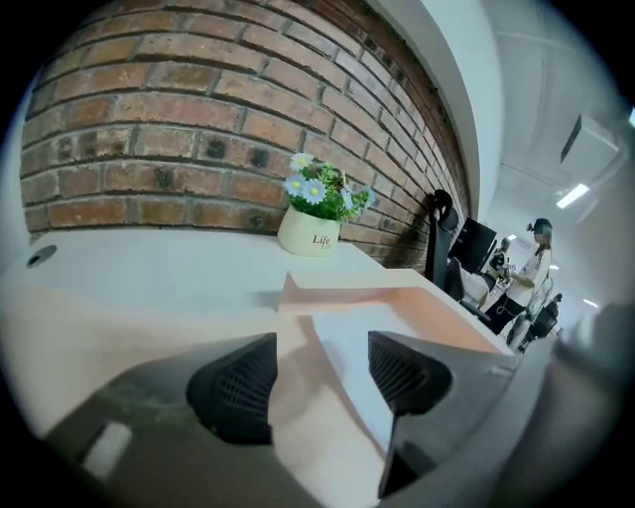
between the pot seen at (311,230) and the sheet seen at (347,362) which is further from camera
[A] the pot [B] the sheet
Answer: A
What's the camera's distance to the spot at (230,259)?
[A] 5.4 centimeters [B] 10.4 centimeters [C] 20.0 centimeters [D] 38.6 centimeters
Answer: C
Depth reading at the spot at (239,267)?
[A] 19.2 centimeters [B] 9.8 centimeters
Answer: A
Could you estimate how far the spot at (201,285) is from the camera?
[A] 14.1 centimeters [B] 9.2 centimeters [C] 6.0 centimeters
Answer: A
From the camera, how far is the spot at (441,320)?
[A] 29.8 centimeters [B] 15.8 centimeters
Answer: B
